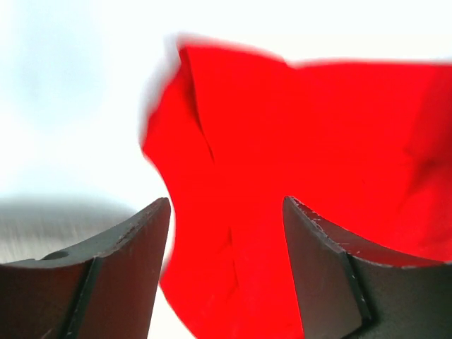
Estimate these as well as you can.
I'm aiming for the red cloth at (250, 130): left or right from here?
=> Right
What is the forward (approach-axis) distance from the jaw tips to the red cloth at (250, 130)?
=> 96 mm
